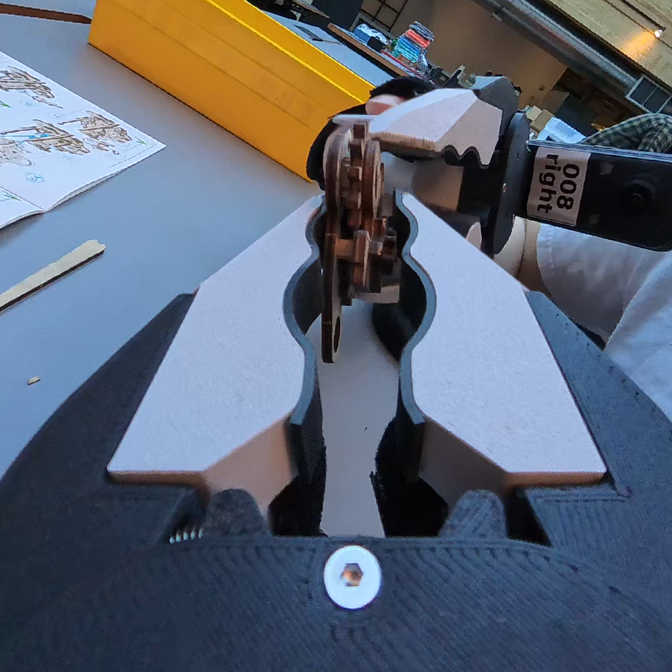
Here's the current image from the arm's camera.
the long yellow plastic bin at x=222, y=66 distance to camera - 43.6cm
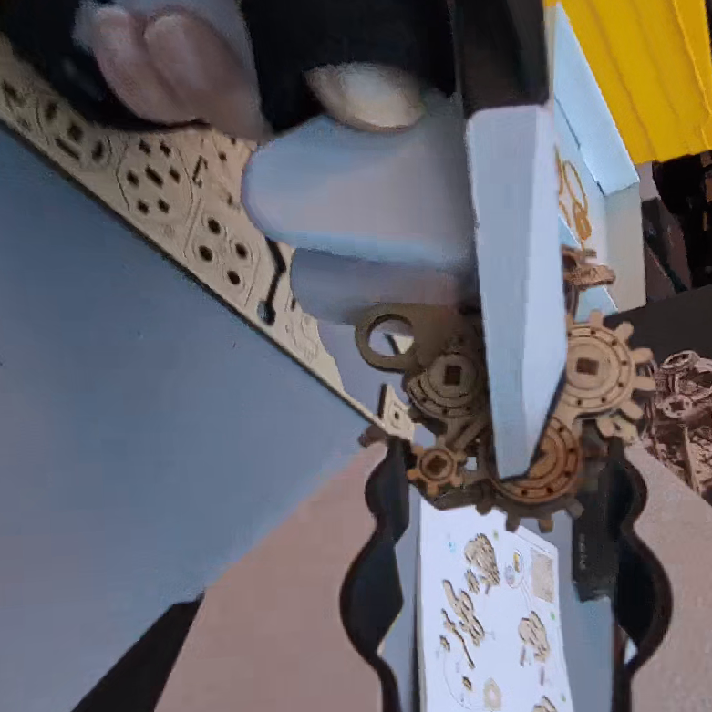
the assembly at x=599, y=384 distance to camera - 14.3cm
